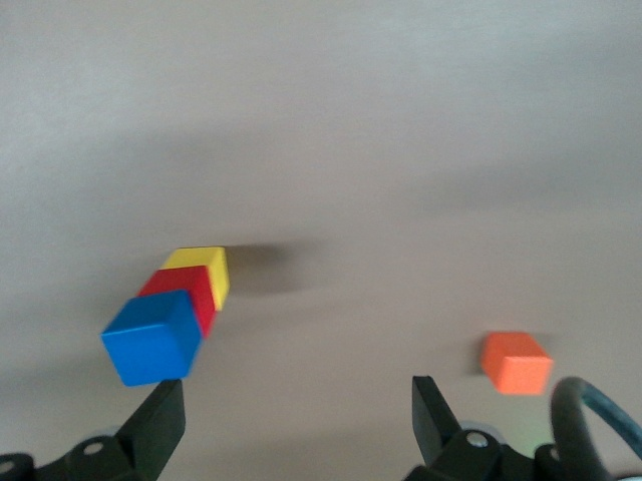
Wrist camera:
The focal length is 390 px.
Estimate the sideways and vertical offset of the yellow block located at column 211, row 258 from the gripper's line of sight. left by 96 millimetres, then up by 19 millimetres
sideways move needed to align with the blue block located at column 152, row 338? left by 107 millimetres
Tell me the along-axis distance from the gripper's tips to the orange-red cube located at column 516, row 363. around 242 millimetres
